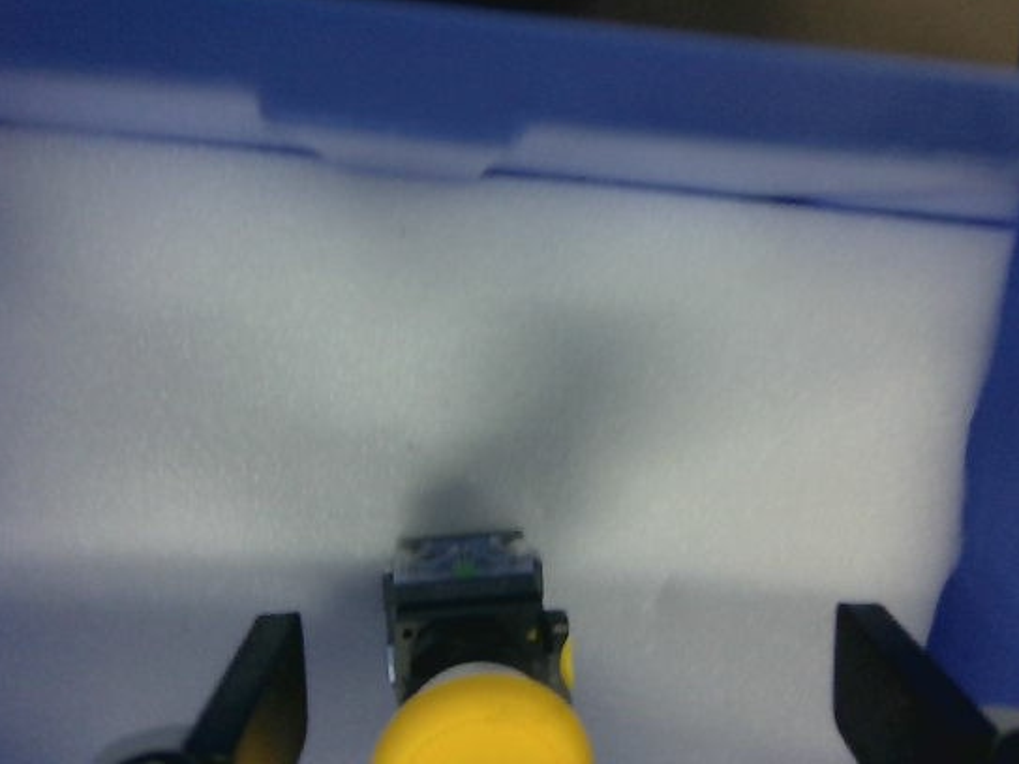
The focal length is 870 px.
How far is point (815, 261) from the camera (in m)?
0.230
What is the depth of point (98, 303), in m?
0.217
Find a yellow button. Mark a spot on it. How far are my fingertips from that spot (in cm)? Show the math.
Where the fingertips would meet: pixel (563, 627), depth ≈ 16.0 cm
Yellow button: pixel (481, 718), depth ≈ 16.3 cm
Forward = object depth - fingertip depth = 16.3 - 16.0 = 0.3 cm
Right of the fingertips ≈ -1.5 cm
Down from the fingertips ≈ 1.8 cm
Total distance = √(forward² + right² + down²) = √(0.3² + (-1.5)² + 1.8²) = 2.4 cm
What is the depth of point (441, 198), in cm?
22.1
